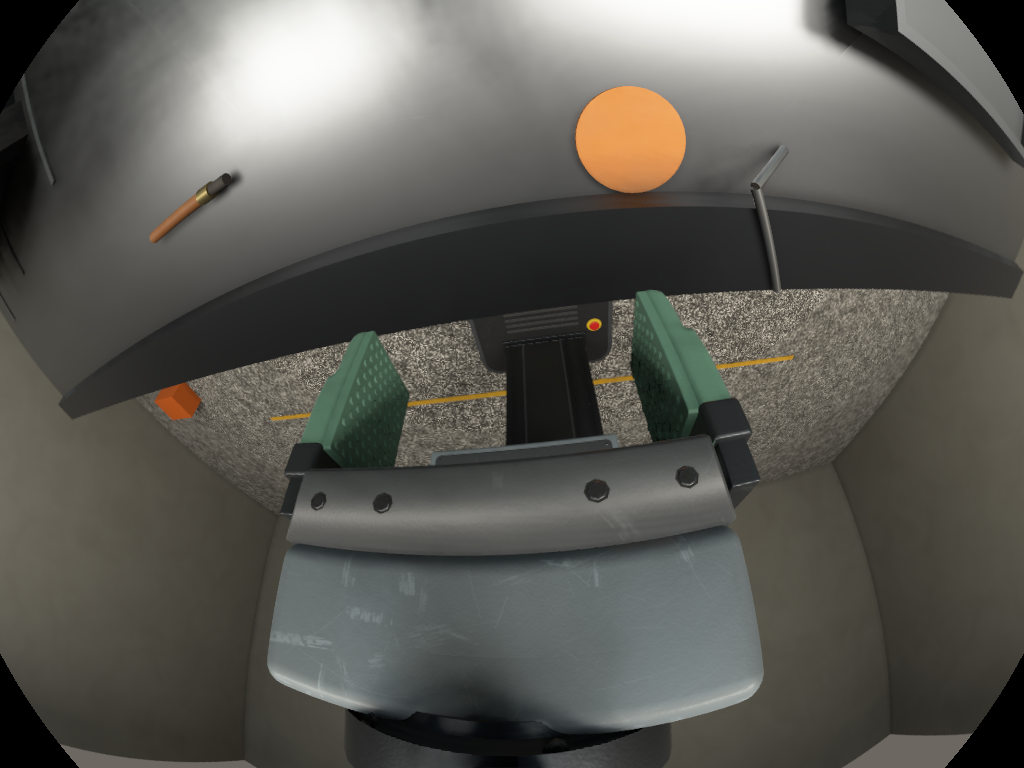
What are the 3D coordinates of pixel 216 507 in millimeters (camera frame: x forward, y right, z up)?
(2562, -3093, -1293)

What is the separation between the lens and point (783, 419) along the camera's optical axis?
77.61 inches

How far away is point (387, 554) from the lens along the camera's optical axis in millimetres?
59

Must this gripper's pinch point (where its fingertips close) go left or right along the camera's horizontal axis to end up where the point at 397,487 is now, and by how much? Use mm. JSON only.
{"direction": "left", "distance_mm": 23}

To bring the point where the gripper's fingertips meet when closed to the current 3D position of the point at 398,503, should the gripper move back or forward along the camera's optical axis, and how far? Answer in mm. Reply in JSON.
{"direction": "back", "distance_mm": 65}

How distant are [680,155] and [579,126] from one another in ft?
0.297

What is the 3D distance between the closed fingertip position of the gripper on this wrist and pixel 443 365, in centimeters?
148.1

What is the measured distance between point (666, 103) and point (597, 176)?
0.297ft

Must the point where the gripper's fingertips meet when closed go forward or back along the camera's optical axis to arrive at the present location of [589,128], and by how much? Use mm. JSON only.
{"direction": "forward", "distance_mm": 88}

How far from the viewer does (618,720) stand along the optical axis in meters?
0.033

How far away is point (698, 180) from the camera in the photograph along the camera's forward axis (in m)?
0.247

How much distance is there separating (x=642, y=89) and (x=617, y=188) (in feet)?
0.302

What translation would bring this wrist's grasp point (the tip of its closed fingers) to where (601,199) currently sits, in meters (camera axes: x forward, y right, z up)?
(0.127, 0.076, 0.141)

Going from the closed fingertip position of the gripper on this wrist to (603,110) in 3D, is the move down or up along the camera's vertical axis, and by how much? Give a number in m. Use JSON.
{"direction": "up", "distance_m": 0.198}

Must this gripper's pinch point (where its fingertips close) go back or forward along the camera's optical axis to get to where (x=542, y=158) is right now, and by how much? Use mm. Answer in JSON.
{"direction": "forward", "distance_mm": 114}

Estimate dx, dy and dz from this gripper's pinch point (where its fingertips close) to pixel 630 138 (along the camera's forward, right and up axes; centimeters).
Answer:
(9.1, 9.7, 18.4)

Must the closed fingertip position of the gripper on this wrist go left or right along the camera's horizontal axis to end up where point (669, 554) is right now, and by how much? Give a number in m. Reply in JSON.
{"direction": "right", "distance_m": 0.028}

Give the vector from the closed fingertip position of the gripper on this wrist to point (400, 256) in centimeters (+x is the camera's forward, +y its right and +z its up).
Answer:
(13.9, -9.2, 9.4)

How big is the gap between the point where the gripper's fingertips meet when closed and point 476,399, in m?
1.640

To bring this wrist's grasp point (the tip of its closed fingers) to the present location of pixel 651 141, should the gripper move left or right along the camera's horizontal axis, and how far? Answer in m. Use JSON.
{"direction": "right", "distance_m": 0.116}
